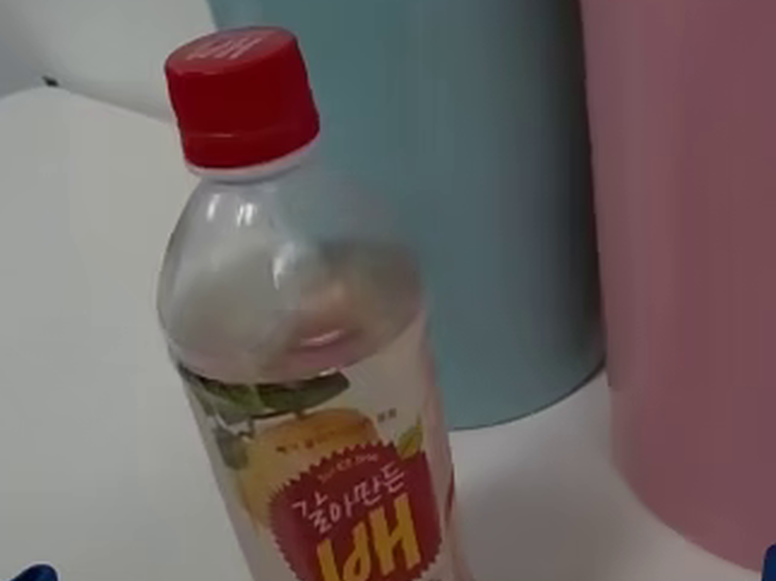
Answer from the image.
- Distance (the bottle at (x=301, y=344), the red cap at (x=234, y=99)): 56mm
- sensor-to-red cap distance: 196mm
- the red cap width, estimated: 29mm
